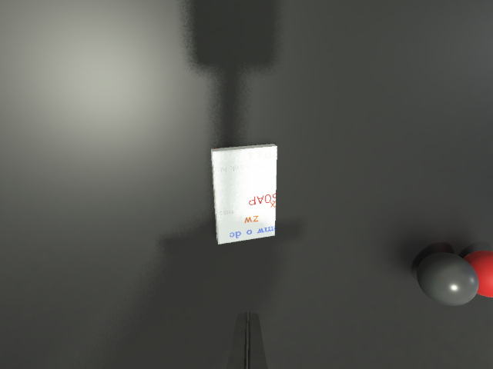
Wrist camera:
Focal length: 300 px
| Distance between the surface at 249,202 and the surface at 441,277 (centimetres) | 17 centimeters |
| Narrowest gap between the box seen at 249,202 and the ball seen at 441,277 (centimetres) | 14 centimeters |
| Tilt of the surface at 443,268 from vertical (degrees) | 12° |
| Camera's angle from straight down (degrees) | 27° |
